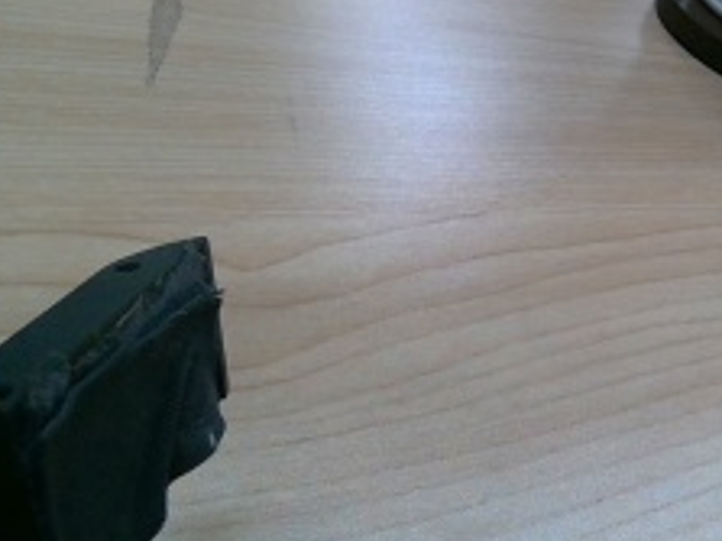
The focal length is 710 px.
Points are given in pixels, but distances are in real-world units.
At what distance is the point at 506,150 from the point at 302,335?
0.278 feet

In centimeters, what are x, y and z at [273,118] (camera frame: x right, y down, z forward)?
(-2.2, -4.0, 19.1)

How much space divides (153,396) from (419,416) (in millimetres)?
67

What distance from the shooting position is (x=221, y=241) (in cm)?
15.9

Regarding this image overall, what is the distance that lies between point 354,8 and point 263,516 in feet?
0.569

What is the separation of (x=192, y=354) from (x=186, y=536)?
0.046m

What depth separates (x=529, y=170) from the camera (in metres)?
0.188

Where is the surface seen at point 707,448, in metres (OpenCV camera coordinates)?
(0.070, 0.036, 0.133)

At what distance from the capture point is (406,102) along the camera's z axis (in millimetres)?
203

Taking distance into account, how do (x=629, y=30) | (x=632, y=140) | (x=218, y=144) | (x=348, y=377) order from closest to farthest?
(x=348, y=377) → (x=218, y=144) → (x=632, y=140) → (x=629, y=30)

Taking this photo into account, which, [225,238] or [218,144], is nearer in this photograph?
[225,238]

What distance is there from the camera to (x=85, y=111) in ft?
0.603

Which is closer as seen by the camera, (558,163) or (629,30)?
(558,163)

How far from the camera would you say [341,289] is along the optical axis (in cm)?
15.3

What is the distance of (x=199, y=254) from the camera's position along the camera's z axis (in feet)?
0.292

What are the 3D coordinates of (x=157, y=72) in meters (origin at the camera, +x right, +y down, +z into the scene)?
(-0.053, -0.053, 0.198)

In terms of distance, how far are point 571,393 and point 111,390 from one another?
0.317 feet

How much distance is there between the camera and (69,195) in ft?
0.537

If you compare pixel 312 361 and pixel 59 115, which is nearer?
pixel 312 361

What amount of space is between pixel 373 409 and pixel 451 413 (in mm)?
15

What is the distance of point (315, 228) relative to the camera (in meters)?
0.165

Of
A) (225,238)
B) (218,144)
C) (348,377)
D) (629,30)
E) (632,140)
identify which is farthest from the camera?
(629,30)

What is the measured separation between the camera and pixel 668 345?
15.1cm
